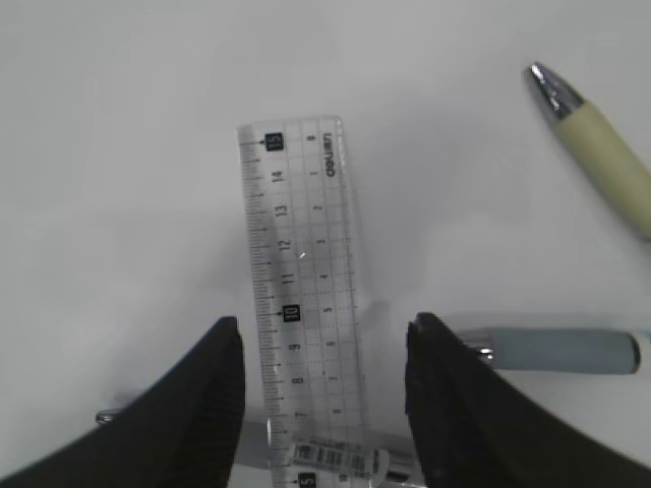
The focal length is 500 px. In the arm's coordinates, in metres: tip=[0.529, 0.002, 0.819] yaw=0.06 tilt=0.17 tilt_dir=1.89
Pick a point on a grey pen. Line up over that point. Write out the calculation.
Grey pen: at (554, 349)
Spot straight below the gripper: (325, 288)
Gap right in the image ~ 0.064 m
Gap up in the image ~ -0.014 m
Image right, in the arm's axes = (cos(yaw), sin(yaw)) = (cos(0.06), sin(0.06)) = (0.998, 0.060)
Image up, in the arm's axes = (-sin(yaw), cos(yaw)) = (-0.060, 0.998)
Move = gap right * image right + gap up * image up = 0.064 * (0.998, 0.060) + (-0.014) * (-0.060, 0.998) = (0.065, -0.010) m
Target = tip + move = (0.529, 0.002) + (0.065, -0.010) = (0.594, -0.008) m
Length of the move = sqrt(0.065**2 + (-0.010)**2) = 0.066 m
Lined up before the move (within 0.02 m)? 0.066 >= 0.02, so no
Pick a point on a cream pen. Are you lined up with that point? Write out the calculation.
Cream pen: at (600, 153)
Spot straight below the gripper: (325, 288)
Gap right in the image ~ 0.073 m
Gap up in the image ~ 0.040 m
Image right, in the arm's axes = (cos(yaw), sin(yaw)) = (cos(0.06), sin(0.06)) = (0.998, 0.060)
Image up, in the arm's axes = (-sin(yaw), cos(yaw)) = (-0.060, 0.998)
Move = gap right * image right + gap up * image up = 0.073 * (0.998, 0.060) + 0.040 * (-0.060, 0.998) = (0.070, 0.044) m
Target = tip + move = (0.529, 0.002) + (0.070, 0.044) = (0.599, 0.046) m
Length of the move = sqrt(0.070**2 + 0.044**2) = 0.083 m
Lined up (within 0.02 m)? 0.083 >= 0.02, so no
